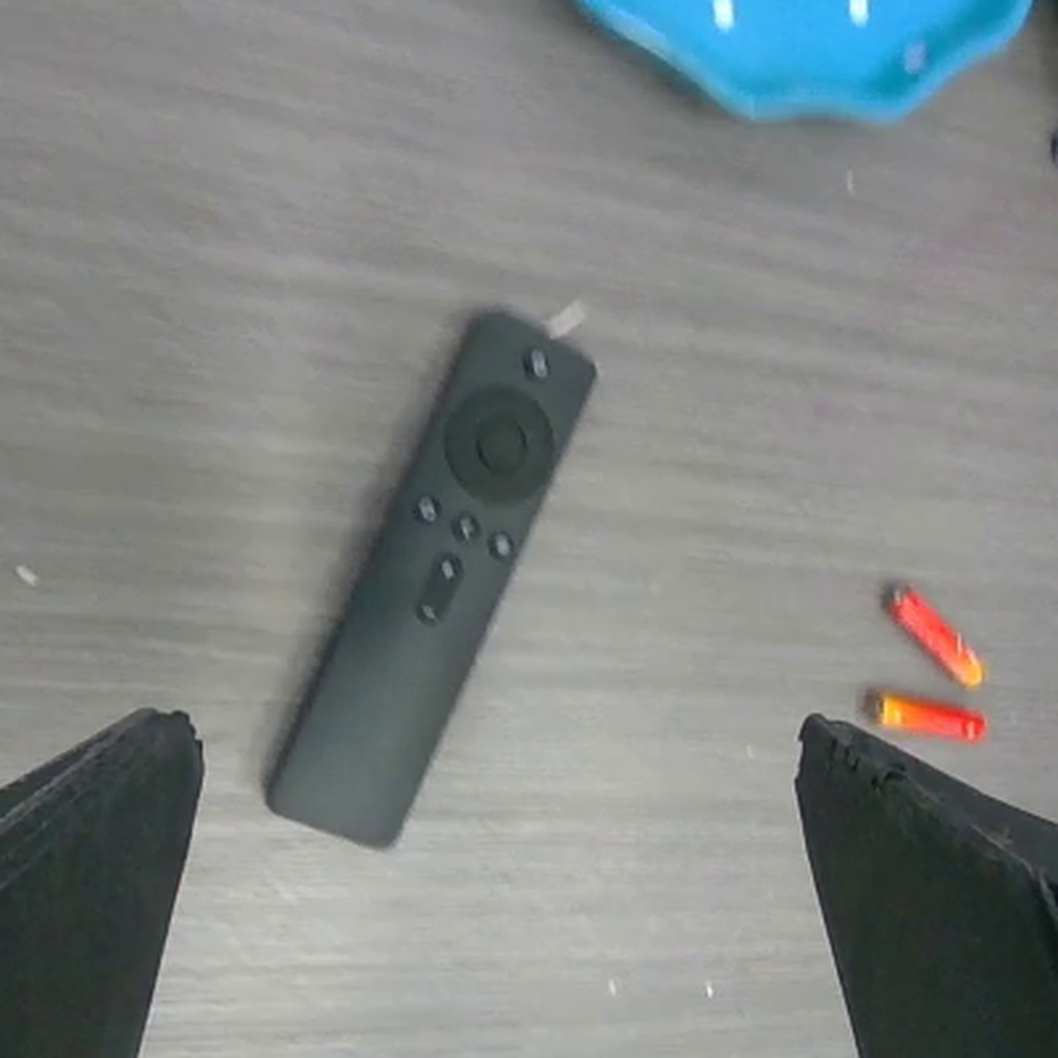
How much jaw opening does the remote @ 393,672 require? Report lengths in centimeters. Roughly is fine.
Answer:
approximately 4 cm
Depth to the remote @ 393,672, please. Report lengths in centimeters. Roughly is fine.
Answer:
approximately 28 cm
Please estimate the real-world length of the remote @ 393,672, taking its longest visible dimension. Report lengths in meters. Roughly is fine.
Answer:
approximately 0.15 m
